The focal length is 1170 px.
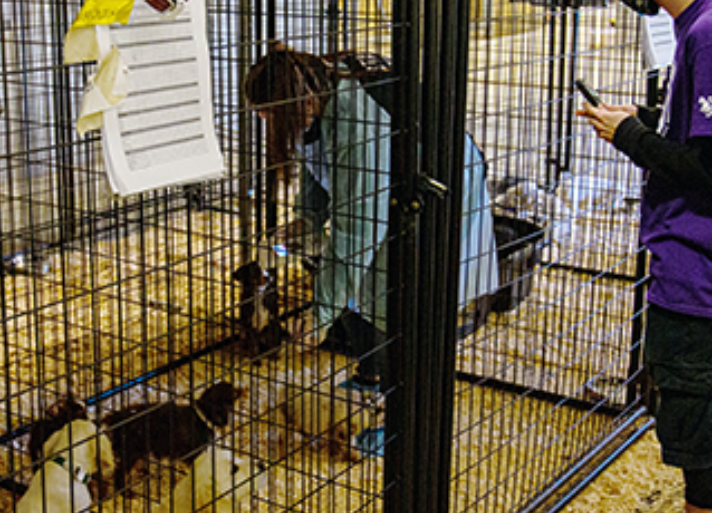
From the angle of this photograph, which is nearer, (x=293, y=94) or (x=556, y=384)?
(x=293, y=94)

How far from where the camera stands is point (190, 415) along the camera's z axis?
3.38 m

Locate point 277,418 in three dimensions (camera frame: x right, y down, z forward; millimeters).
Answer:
(-298, 614, 4451)

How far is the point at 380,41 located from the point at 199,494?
46.5 inches

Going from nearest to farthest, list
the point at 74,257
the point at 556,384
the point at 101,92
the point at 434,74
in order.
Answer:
the point at 101,92
the point at 434,74
the point at 556,384
the point at 74,257

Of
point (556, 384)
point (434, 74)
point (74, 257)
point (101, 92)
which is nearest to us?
point (101, 92)

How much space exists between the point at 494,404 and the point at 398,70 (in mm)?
1913

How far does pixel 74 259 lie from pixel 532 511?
3.42 meters

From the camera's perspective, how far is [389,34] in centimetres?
265

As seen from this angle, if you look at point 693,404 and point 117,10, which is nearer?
point 117,10

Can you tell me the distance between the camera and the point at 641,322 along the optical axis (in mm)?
4688

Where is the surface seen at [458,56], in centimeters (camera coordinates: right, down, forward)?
(24, -46, 270)

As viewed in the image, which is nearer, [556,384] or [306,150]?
[306,150]

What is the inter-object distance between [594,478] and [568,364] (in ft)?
3.03

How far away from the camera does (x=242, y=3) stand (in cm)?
433

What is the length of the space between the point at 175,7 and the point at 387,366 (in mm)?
1135

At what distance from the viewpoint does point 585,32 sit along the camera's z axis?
7.44m

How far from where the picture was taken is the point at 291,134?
8.67 ft

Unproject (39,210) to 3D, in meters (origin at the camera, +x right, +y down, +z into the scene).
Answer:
(-1.79, -0.26, 6.51)

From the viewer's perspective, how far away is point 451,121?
2729 millimetres

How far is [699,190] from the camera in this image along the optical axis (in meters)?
2.76

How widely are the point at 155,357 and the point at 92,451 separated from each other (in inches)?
65.9

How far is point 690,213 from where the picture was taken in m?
2.78
